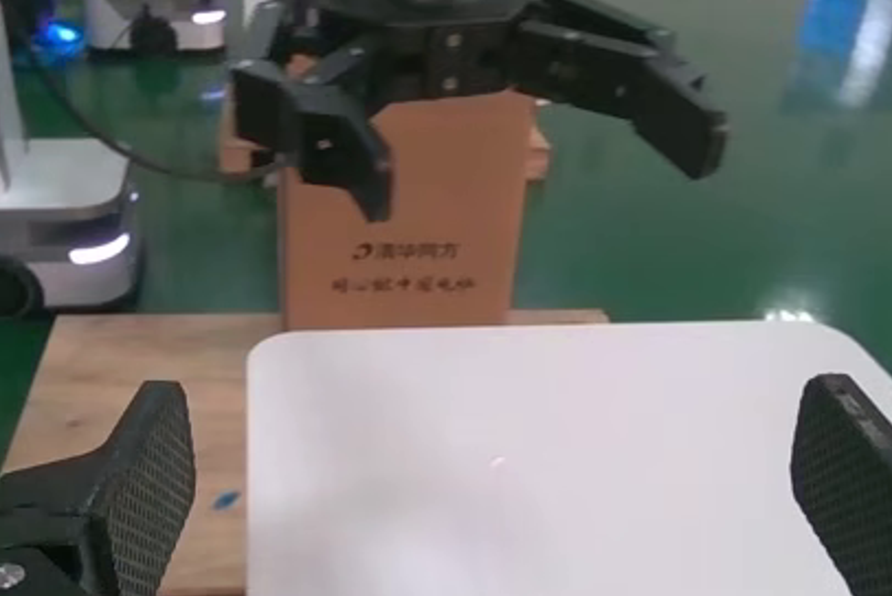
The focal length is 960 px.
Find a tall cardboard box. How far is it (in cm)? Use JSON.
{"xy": [411, 271], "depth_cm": 172.9}
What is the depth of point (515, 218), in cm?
168.4
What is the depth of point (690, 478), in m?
0.74
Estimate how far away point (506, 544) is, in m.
0.67
